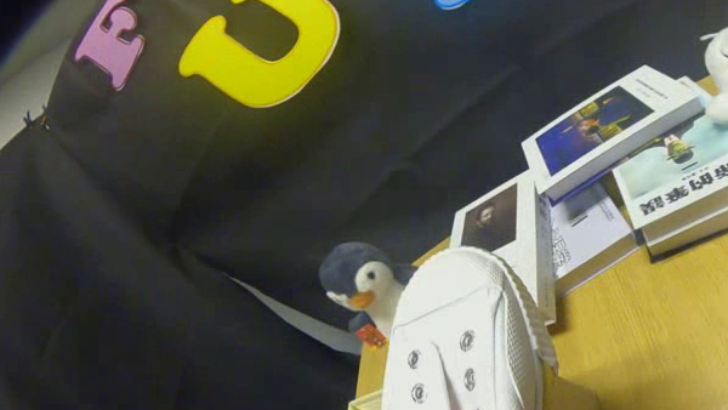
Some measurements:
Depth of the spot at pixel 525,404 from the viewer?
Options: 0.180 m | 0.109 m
0.109 m
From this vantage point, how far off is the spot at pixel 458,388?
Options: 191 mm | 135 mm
135 mm
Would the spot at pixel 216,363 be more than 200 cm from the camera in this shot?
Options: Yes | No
No
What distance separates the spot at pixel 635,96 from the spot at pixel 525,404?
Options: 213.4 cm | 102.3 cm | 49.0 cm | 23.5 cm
49.0 cm
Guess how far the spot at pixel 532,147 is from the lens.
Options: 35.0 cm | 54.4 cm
54.4 cm
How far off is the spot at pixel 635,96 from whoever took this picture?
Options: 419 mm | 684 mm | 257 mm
419 mm
